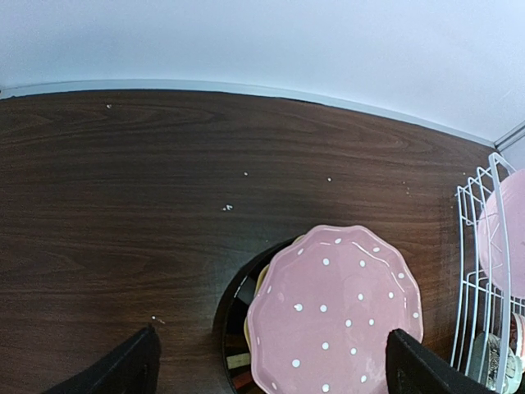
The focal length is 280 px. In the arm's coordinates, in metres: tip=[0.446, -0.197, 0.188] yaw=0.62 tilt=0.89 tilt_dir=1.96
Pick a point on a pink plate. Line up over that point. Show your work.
Pink plate: at (340, 287)
Spot straight below the gripper: (225, 334)
Gap right in the picture ≈ 0.103 m
Gap up in the picture ≈ 0.043 m
Picture right, in the arm's axes = (cos(yaw), sin(yaw)) = (cos(0.62), sin(0.62)) = (0.814, 0.581)
Picture up, in the arm's axes = (-sin(yaw), cos(yaw)) = (-0.581, 0.814)
Move = gap right × picture right + gap up × picture up = 0.103 × (0.814, 0.581) + 0.043 × (-0.581, 0.814) = (0.059, 0.095) m
Target = tip + move = (0.446, -0.197) + (0.059, 0.095) = (0.505, -0.102) m
Length of the move = √(0.059² + 0.095²) = 0.112 m
Lined up before the move (within 0.02 m)? 0.112 ≥ 0.02, so no
